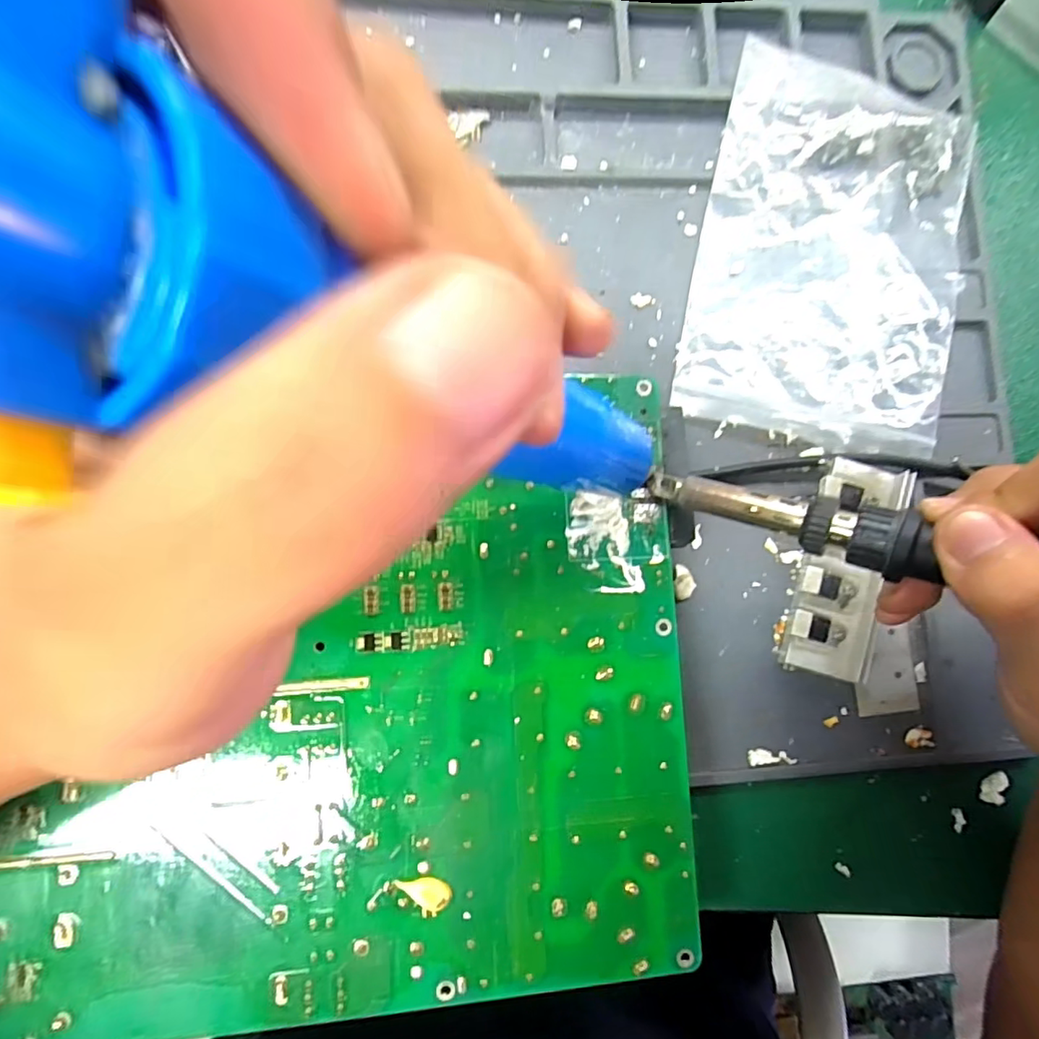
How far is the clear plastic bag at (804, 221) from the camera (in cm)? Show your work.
Edges: (862, 73), (795, 440)
Actual span ≈ 16.8 cm
Apparent span = √((862 − 795)² + (440 − 73)²) = 373 px
Focal length ≈ 580 px
Depth = focal length × actual span ÷ apparent span = 580 × 16.8 ÷ 373 = 26.1 cm
